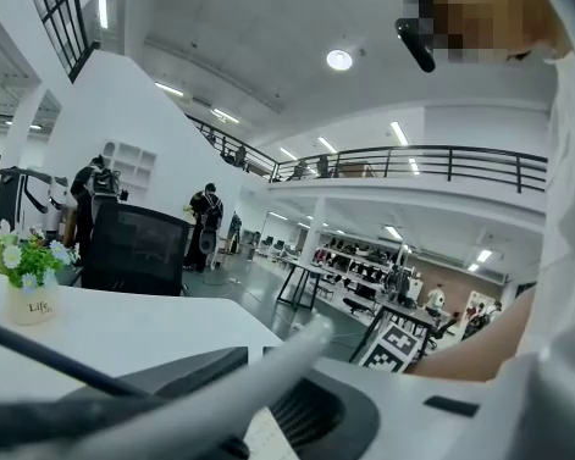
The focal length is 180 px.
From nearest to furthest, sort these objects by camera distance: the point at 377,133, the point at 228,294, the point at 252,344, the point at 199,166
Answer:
the point at 252,344, the point at 228,294, the point at 199,166, the point at 377,133

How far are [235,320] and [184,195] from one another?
348.0cm

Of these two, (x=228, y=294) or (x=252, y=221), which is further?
(x=252, y=221)

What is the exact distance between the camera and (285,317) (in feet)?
8.177

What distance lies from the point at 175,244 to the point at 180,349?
685mm

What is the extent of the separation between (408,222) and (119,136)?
6.270 metres

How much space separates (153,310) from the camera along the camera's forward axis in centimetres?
37.4

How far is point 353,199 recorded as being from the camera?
4.105m

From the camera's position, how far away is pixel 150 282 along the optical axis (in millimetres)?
703

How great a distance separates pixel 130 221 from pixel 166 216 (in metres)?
0.195

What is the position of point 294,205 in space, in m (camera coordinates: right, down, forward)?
(0.256, -0.834, 6.310)

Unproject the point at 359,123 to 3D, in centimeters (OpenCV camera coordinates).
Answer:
(247.1, -356.5, 579.3)

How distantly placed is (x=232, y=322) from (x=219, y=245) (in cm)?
366.5

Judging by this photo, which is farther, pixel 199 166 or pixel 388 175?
pixel 388 175

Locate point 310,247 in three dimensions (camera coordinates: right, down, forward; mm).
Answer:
(559, 403, 4399)

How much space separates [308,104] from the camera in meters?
5.938

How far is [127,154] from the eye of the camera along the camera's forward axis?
2.408 meters

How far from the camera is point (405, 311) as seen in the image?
1703 mm

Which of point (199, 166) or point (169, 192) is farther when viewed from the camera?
point (199, 166)

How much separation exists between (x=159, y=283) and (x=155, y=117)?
3542mm

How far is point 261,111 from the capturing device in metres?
7.002

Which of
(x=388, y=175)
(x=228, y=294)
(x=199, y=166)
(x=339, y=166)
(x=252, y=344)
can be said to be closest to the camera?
(x=252, y=344)

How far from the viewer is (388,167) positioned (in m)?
4.057
